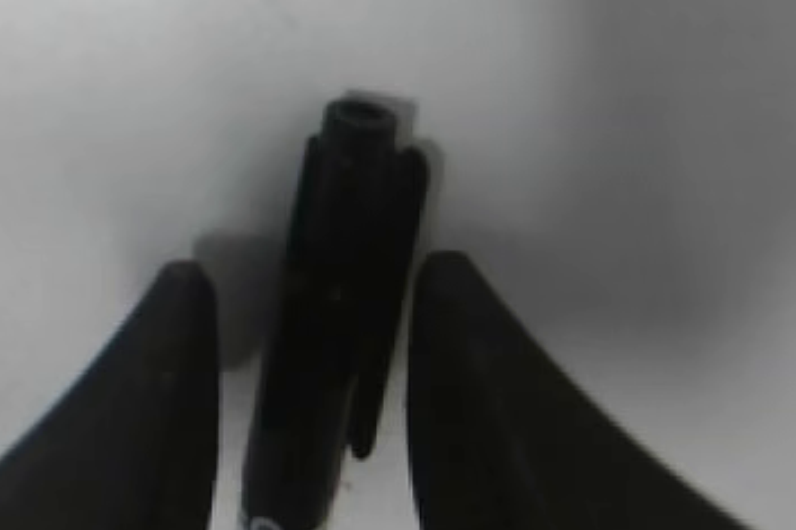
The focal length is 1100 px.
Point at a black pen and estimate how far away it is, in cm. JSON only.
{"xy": [337, 222], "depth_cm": 11.1}
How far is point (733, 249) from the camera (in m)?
0.120
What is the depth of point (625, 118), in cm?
11.4
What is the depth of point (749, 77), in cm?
11.3
